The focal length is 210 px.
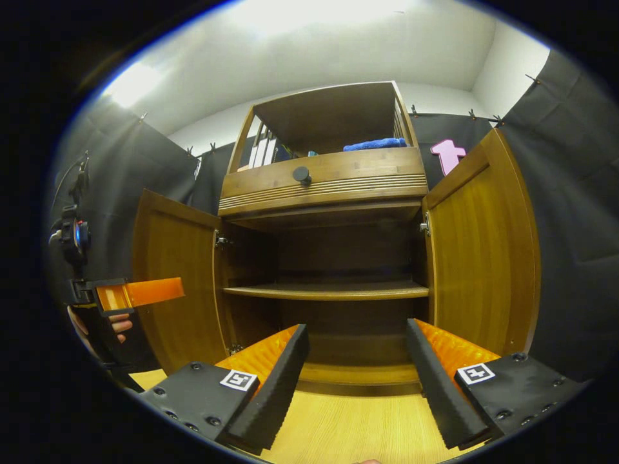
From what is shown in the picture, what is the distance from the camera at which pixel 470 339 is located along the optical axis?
0.19 meters

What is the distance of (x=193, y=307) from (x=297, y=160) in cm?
51.8

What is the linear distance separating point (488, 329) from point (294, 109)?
105.1 centimetres

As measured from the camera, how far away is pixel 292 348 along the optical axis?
10.9 centimetres

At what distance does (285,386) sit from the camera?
79 millimetres

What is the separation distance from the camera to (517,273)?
0.12m

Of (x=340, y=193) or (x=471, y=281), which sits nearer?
(x=471, y=281)

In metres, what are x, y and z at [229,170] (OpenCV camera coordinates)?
(-0.284, -0.236, 0.647)

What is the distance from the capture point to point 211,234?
0.53 meters

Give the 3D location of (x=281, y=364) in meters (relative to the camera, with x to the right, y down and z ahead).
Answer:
(-0.020, 0.080, 0.090)

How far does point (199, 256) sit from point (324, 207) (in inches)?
13.78

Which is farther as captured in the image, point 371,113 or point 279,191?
point 371,113

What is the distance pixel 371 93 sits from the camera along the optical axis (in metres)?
0.66

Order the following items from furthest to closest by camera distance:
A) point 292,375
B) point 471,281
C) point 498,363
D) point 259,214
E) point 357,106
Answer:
point 357,106 → point 259,214 → point 471,281 → point 292,375 → point 498,363

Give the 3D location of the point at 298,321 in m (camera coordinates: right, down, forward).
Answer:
(-0.066, 0.448, 0.847)

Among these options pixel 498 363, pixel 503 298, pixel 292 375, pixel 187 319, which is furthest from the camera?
pixel 187 319

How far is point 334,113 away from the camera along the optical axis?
2.635ft

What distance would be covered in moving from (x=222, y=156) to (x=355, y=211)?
1246 mm

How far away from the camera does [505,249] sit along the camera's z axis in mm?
143

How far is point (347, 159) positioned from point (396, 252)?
0.45 m

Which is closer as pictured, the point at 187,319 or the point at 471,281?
the point at 471,281

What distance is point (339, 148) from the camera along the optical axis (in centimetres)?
97.6

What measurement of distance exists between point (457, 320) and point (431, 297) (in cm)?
12.9
